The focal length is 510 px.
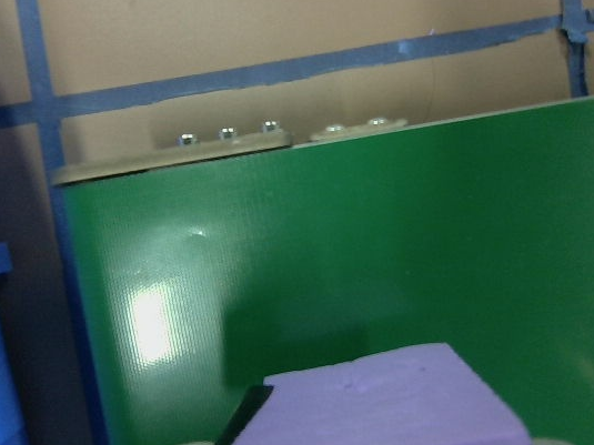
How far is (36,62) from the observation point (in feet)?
0.79

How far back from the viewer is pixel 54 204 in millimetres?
243

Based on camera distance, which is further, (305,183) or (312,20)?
(312,20)

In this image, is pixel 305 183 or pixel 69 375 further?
pixel 69 375

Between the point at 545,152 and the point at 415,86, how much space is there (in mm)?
83

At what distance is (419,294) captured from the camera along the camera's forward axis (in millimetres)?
167

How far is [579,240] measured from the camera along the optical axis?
0.16m

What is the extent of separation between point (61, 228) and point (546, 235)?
20.7 centimetres

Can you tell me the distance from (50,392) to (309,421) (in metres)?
0.18

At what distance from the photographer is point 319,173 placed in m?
0.17

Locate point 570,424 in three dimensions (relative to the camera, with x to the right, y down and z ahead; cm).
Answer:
(9.1, 6.7, 16.7)

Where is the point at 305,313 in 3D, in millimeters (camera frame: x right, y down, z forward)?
(3, 30, 168)

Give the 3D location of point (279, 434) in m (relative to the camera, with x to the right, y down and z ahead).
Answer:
(-0.004, 0.048, 0.117)

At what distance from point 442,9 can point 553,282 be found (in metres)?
0.13

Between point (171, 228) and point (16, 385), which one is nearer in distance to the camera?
point (171, 228)

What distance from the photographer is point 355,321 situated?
0.17 m

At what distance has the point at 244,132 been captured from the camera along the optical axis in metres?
0.24

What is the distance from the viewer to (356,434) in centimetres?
11.2

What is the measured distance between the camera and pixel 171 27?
0.774 ft

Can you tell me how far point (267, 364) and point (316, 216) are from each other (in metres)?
0.05

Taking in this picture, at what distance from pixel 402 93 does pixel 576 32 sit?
0.271 feet
